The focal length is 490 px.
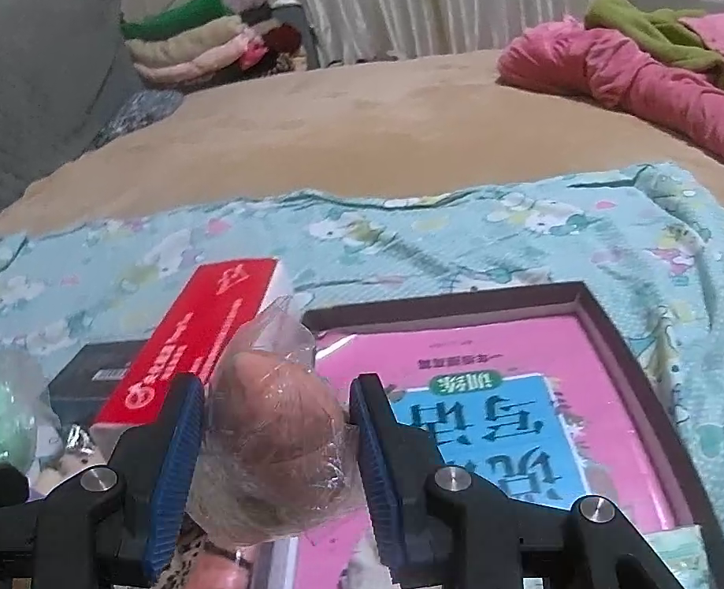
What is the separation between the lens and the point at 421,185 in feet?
2.054

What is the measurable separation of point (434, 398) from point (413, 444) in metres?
0.225

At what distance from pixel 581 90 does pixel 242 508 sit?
105.6 cm

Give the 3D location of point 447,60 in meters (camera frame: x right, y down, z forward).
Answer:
(0.315, -0.785, 1.513)

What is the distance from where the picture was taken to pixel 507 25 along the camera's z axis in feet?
8.266

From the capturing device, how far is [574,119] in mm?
795

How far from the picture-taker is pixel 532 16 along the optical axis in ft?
8.172

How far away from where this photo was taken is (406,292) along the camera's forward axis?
1.437 feet

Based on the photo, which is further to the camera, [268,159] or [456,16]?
[456,16]

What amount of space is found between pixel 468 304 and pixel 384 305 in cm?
6.4

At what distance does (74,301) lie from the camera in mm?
485

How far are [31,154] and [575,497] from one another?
1277 millimetres

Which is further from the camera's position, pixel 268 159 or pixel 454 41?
pixel 454 41

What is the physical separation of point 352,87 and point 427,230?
0.887 metres

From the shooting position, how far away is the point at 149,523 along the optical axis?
68 millimetres

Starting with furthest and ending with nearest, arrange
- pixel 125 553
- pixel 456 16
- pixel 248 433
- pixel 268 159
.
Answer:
pixel 456 16, pixel 268 159, pixel 248 433, pixel 125 553

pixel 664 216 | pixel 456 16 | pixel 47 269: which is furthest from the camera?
pixel 456 16

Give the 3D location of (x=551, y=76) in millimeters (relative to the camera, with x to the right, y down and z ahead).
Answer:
(436, -464, 941)

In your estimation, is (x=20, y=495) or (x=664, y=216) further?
(x=664, y=216)

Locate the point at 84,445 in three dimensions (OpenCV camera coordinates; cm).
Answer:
(-16.7, 9.7, 25.5)

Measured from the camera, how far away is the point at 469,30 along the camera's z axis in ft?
8.282

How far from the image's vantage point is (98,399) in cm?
26.1

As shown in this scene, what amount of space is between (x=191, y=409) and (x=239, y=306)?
197 millimetres
